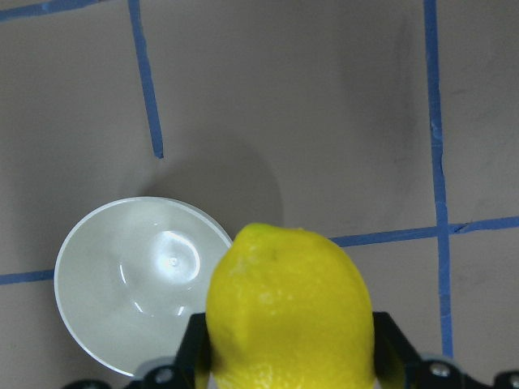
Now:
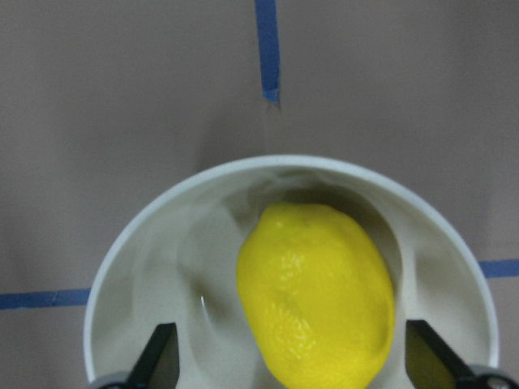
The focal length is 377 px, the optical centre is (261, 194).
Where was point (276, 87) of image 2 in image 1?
[161, 150]
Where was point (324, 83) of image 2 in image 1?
[186, 148]
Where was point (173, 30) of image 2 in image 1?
[103, 121]
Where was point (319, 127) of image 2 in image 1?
[186, 171]
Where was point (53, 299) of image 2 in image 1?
[42, 275]
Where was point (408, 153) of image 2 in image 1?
[235, 184]
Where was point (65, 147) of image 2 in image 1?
[45, 186]
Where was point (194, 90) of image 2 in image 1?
[116, 153]
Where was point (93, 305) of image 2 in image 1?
[59, 268]
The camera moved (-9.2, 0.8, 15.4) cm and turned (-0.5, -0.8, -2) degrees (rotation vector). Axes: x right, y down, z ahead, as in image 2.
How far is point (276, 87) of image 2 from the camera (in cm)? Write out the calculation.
Match in image 1: (161, 150)
Lens distortion: small
Without the rotation = (161, 150) rotated by (0.5, 0.8, 2) degrees = (168, 143)
Shift in x = 168 - 276 = -108 px
Pixels from centre = 168 - 261 = -93 px
Depth = (focal length * move right - pixels from centre * move ahead) / shift = (377 * (-9.2) - (-93) * 15.4) / (-108) = (-3468.4 - (-1432.2)) / (-108) = -2036.2 / (-108) = 18.9 cm
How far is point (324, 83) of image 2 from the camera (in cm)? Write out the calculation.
Match in image 1: (186, 148)
Lens distortion: small
Without the rotation = (186, 148) rotated by (0.5, 0.8, 2) degrees = (193, 142)
Shift in x = 193 - 324 = -131 px
Pixels from centre = 193 - 261 = -68 px
Depth = (focal length * move right - pixels from centre * move ahead) / shift = (377 * (-9.2) - (-68) * 15.4) / (-131) = (-3468.4 - (-1047.2)) / (-131) = -2421.2 / (-131) = 18.5 cm
